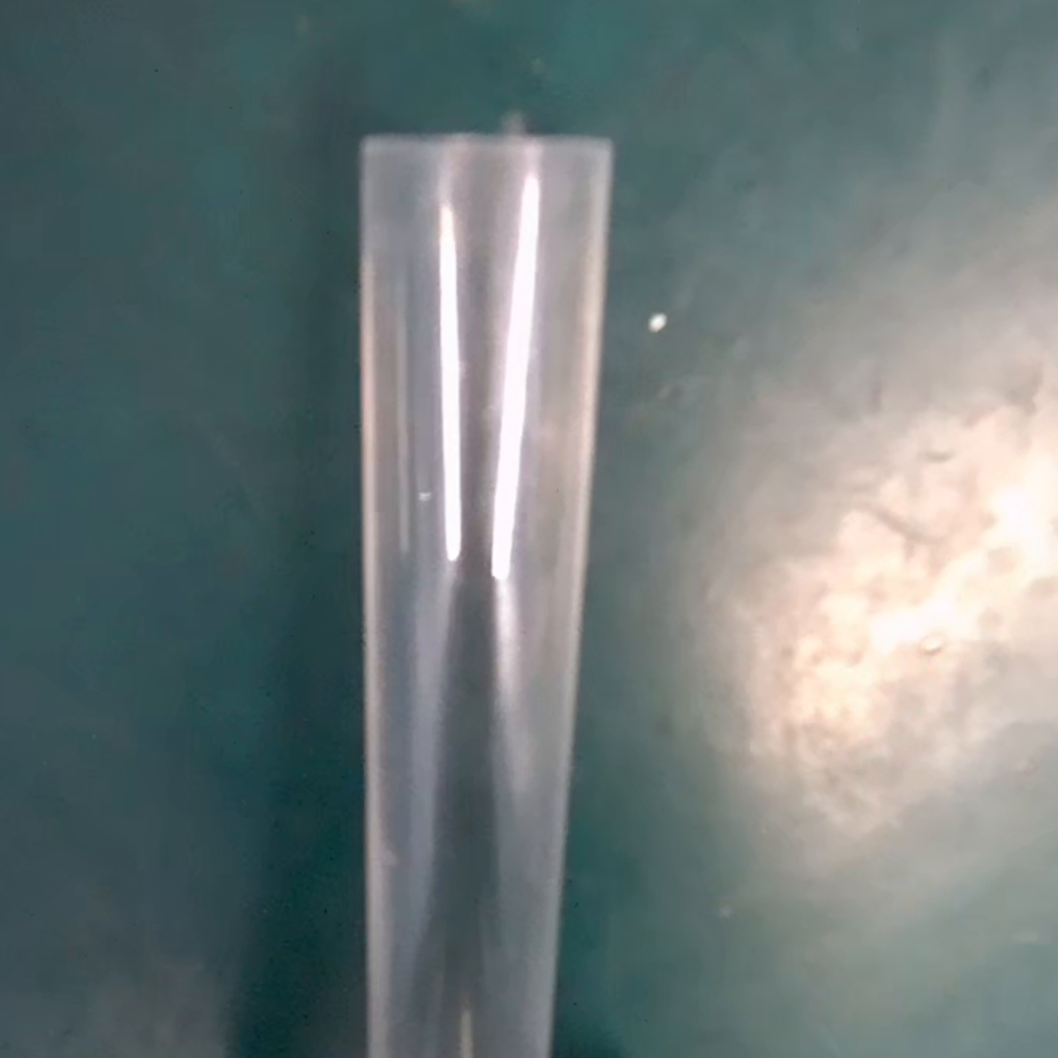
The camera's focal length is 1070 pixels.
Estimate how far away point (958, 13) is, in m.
0.068
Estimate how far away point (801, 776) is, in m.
0.086
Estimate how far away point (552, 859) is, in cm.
8.6
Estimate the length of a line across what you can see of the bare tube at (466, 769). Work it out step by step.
Actual size: about 1.6 cm
Endpoints: (367, 769), (568, 769)
Apparent size = 568 - 367 = 201 px
